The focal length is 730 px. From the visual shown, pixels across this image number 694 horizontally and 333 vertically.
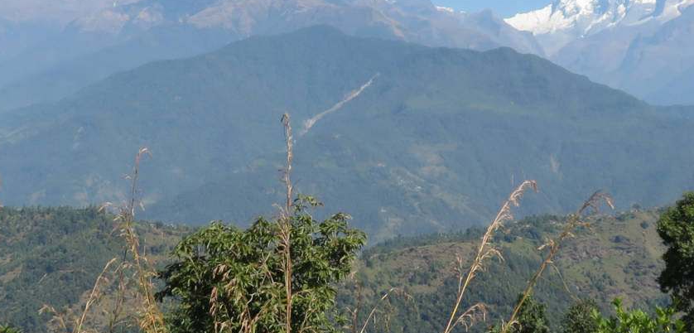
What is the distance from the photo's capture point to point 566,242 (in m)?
3.21

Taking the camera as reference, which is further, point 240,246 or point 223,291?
point 240,246

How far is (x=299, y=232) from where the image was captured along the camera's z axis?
4.52 m

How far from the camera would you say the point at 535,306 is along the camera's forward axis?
22861 mm

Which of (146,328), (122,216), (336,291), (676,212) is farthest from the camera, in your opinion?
(676,212)

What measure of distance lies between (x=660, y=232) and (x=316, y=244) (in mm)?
21902

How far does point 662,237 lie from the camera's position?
3136cm

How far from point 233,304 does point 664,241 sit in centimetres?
3133

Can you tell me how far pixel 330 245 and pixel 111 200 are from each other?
35.8 feet

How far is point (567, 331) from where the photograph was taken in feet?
131

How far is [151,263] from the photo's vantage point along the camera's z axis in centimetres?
359

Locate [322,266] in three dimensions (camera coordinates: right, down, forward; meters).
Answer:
(-0.41, 1.70, 12.23)

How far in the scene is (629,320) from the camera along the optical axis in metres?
5.59

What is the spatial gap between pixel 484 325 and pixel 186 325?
38.9 feet

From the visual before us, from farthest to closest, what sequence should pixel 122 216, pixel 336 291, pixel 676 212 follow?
1. pixel 676 212
2. pixel 336 291
3. pixel 122 216

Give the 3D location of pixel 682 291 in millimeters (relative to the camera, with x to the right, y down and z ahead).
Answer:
(14015, 5248, 30680)

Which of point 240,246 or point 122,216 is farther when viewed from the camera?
point 240,246

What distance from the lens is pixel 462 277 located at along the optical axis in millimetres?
3451

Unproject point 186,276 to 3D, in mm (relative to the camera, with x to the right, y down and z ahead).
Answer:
(-3001, 2074, 13552)

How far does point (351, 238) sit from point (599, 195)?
11.3 m

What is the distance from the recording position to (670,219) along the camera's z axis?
29994 millimetres

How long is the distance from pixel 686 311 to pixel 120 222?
1322 inches
